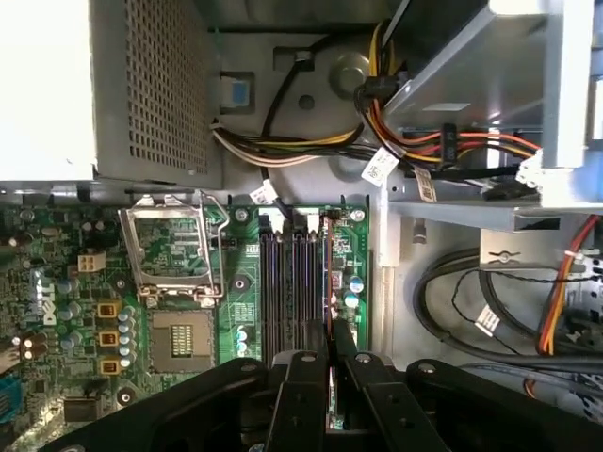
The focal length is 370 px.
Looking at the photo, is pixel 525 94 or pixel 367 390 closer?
pixel 367 390

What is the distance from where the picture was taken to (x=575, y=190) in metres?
0.087

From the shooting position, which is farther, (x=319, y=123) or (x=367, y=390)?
(x=319, y=123)

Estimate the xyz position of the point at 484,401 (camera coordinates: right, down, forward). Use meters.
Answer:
(0.045, 0.042, 0.091)

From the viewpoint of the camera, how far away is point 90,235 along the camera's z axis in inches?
9.01

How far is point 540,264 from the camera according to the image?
0.633 feet

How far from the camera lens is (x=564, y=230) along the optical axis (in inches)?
7.53

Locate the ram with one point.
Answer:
[330, 273]

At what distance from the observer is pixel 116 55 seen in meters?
0.096

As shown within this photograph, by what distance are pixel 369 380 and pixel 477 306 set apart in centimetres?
18.1

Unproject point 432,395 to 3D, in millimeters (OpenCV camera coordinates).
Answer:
(36, 46, 102)

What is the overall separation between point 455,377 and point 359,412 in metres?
0.030

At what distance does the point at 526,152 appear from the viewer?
21.1 cm

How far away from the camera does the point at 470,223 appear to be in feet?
0.403

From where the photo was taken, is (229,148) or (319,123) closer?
(229,148)

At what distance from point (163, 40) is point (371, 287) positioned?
0.600ft

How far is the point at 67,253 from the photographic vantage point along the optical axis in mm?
231

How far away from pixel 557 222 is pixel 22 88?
0.226 m
